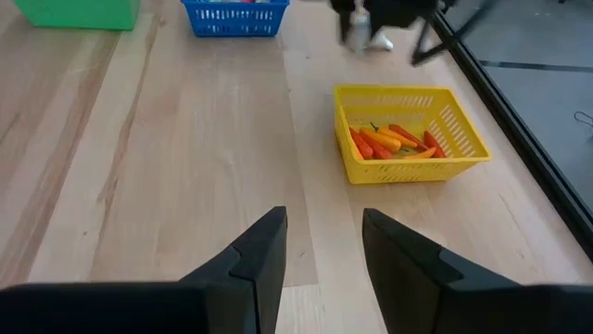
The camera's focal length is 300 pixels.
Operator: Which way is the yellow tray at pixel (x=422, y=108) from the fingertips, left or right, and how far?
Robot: Should be 147 mm to the right.
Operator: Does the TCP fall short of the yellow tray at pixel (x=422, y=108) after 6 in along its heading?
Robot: Yes
